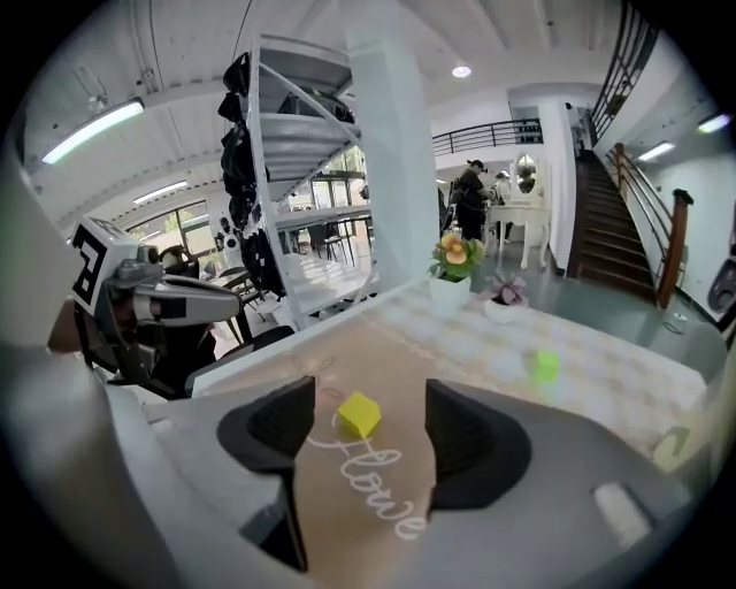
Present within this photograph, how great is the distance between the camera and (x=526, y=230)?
161.6cm

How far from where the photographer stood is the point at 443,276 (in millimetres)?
322

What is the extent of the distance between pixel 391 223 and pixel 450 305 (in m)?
0.494

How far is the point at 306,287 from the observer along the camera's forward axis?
1.066 m

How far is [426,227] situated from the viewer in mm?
711

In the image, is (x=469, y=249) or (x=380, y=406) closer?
(x=380, y=406)

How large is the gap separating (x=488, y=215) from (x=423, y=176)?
230.8 centimetres

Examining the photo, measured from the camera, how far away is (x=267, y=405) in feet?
0.160

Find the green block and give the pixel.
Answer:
(545,366)

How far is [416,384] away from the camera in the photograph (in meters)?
0.197

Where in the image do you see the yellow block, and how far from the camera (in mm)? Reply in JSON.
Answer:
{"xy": [358, 414], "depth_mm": 146}

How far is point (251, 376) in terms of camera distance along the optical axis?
0.227 m

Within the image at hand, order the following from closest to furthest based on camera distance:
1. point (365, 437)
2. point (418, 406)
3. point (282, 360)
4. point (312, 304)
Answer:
point (365, 437) → point (418, 406) → point (282, 360) → point (312, 304)

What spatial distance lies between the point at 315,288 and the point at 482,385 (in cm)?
98.2

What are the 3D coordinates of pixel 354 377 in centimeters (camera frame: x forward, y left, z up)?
(22.0, 2.1, -11.3)

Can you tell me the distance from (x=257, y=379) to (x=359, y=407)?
7.08 inches

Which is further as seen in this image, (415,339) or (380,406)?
(415,339)

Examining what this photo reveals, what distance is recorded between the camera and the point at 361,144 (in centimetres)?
63.0

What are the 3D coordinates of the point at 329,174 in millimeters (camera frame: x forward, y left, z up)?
(4160, 1137, 3317)
